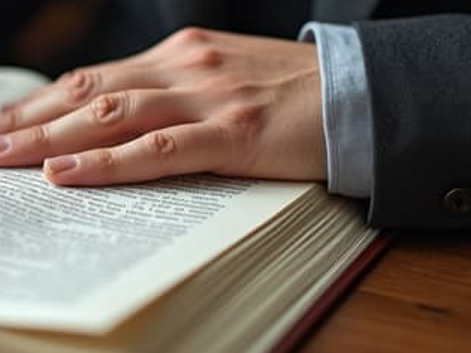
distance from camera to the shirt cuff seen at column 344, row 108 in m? Maybe 0.813 m.
